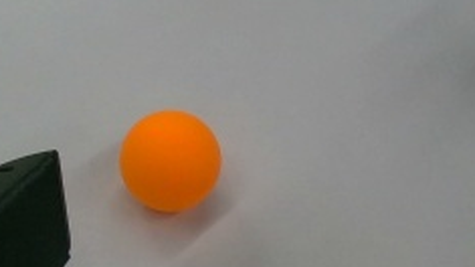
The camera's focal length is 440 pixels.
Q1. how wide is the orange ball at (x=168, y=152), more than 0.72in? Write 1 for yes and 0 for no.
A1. 1

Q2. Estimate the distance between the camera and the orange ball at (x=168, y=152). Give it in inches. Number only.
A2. 6.4

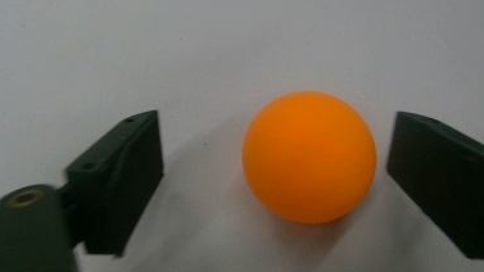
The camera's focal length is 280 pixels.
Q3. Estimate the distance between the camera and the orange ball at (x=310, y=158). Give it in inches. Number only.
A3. 2.9

